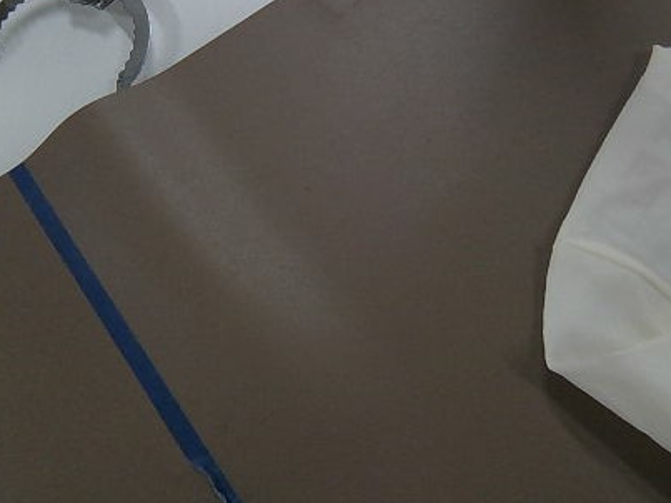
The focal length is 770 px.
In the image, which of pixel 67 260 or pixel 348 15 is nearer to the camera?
pixel 67 260

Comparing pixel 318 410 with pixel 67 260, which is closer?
pixel 318 410

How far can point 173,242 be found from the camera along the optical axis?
1.343ft

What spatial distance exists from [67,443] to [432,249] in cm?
20.0

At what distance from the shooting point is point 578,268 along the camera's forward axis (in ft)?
1.239

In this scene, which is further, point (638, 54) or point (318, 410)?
point (638, 54)

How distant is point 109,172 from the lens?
428 millimetres

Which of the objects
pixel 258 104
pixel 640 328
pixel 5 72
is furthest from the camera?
pixel 5 72

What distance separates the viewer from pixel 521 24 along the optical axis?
1.434 ft

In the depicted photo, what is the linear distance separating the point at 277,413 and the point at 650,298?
18.6cm

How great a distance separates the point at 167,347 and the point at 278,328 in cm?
5.6

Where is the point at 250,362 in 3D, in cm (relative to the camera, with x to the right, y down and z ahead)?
(-4.1, 5.4, 38.1)

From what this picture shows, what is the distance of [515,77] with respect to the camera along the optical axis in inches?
16.72

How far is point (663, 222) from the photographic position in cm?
38.4

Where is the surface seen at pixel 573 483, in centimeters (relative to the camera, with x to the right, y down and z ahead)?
(10.5, 10.3, 34.5)

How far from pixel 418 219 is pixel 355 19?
0.439 feet

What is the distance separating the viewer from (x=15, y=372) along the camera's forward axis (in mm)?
393

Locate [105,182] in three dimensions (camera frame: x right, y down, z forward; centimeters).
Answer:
(-12.6, -3.8, 42.6)

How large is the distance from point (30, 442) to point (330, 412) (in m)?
0.145

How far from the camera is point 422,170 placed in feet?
1.344

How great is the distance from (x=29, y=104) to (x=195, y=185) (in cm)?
23.2

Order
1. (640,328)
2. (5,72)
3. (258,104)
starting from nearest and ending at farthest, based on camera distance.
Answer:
(640,328), (258,104), (5,72)

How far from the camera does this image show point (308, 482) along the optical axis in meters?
0.358
